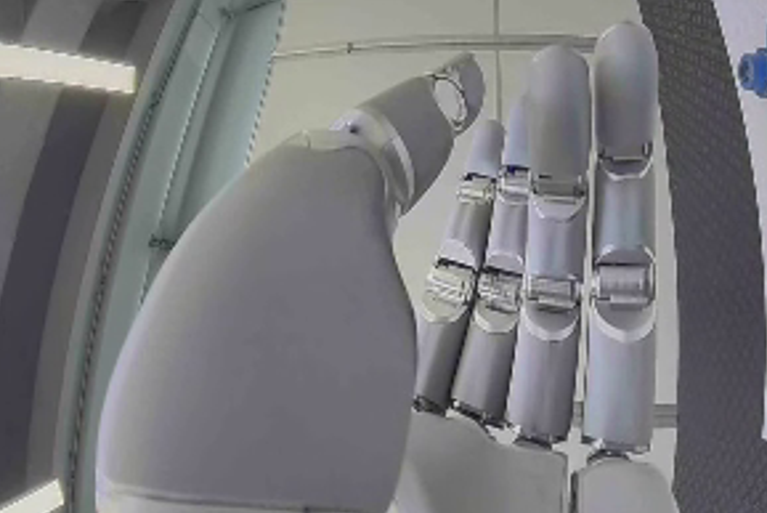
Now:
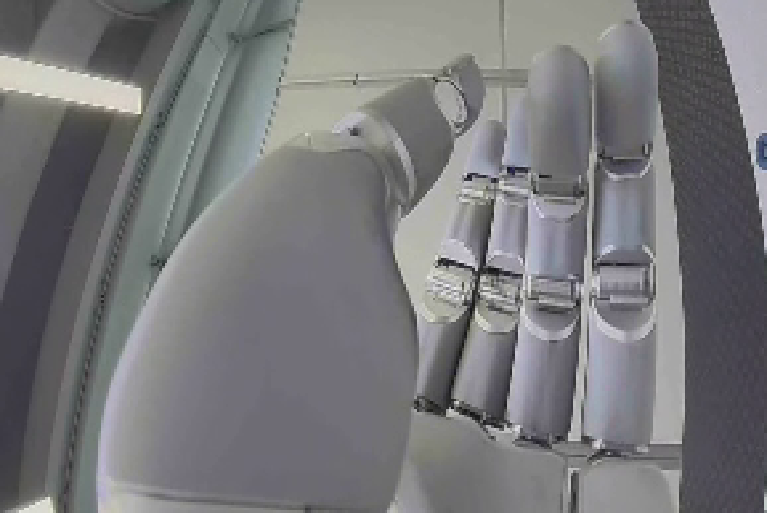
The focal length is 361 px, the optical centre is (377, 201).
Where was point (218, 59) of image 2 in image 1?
[211, 36]
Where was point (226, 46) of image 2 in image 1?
[219, 22]
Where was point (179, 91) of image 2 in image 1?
[173, 68]
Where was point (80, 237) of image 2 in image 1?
[79, 220]
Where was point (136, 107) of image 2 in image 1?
[130, 86]
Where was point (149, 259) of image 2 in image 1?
[149, 239]
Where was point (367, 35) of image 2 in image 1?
[360, 3]
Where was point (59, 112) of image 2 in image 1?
[54, 95]
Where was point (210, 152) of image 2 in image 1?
[206, 129]
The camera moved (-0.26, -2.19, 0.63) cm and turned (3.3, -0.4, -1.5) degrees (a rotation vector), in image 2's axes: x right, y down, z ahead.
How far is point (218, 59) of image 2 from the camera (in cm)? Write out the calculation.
Same point in image 1: (211, 36)
Lens distortion: too large to triangulate
Depth ≈ 206.7 cm
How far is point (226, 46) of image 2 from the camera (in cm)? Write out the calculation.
Same point in image 1: (219, 22)
Lens distortion: too large to triangulate
Depth ≈ 211.6 cm
